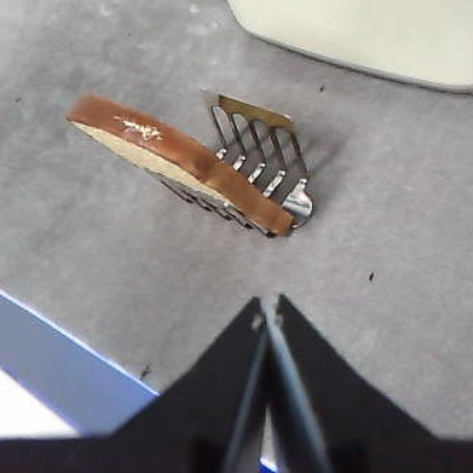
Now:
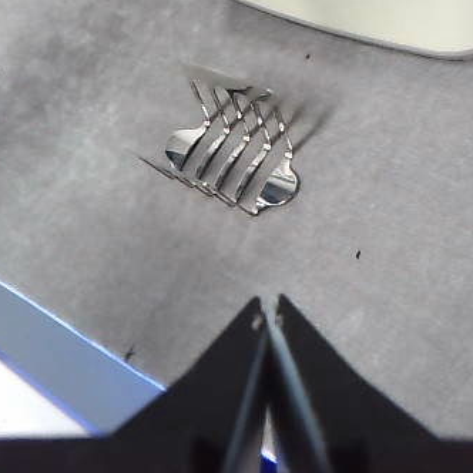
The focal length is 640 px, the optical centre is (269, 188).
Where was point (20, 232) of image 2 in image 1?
[39, 254]
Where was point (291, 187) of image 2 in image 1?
[305, 211]
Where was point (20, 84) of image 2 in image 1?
[42, 113]
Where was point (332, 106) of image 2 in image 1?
[345, 135]
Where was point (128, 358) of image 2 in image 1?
[145, 376]
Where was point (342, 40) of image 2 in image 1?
[355, 74]
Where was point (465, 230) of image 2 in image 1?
out of view
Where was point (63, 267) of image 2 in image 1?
[81, 287]
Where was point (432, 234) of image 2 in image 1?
[443, 258]
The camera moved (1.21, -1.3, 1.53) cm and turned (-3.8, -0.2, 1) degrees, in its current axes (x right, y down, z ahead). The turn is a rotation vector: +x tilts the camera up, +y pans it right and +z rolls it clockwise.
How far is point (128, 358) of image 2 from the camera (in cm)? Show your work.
Match in image 1: (145, 376)
Lens distortion: small
Without the rotation = (145, 376) rotated by (3.8, 0.2, -1) degrees = (152, 333)
Disparity in y = 333 − 358 = -25 px
Pixels from centre = 333 − 188 = 145 px
Depth = (focal length × move down − pixels from centre × move ahead) ÷ disparity = (640 × (-1.3) − 145 × 1.53) ÷ (-25) = (-832 − 221.85) ÷ (-25) = -1053.85 ÷ (-25) = 42.2 cm
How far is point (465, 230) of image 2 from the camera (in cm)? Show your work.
Match in image 1: out of view, so can't triangulate
Estimated depth ≈ 38.7 cm
